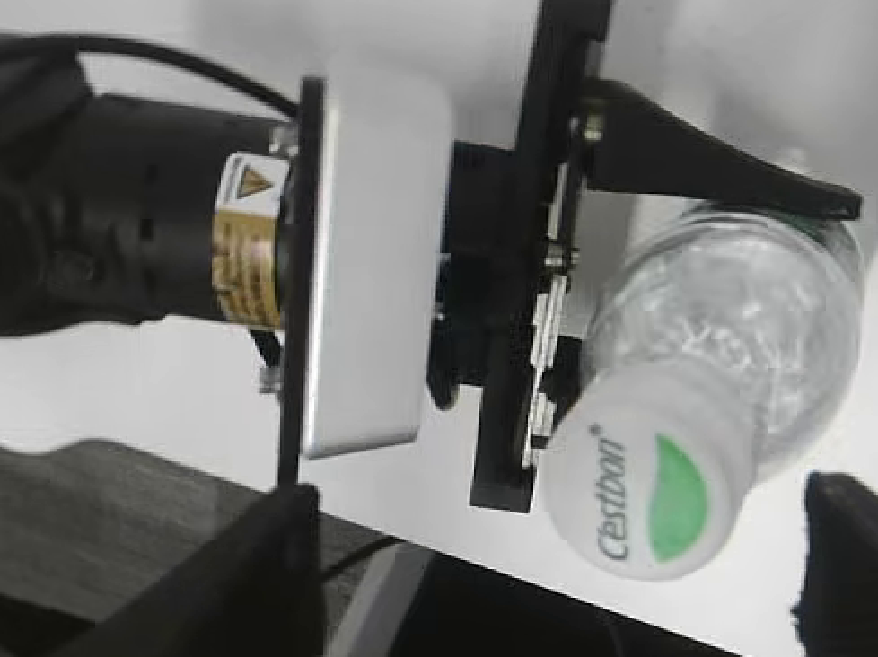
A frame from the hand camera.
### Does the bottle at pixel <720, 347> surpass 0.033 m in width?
Yes.

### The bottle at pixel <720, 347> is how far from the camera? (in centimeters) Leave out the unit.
17.6

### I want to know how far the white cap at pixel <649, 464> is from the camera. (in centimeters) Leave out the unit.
13.5

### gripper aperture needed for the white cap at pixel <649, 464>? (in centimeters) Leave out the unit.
3.0

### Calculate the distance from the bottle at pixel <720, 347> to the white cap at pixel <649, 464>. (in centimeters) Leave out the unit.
4.8

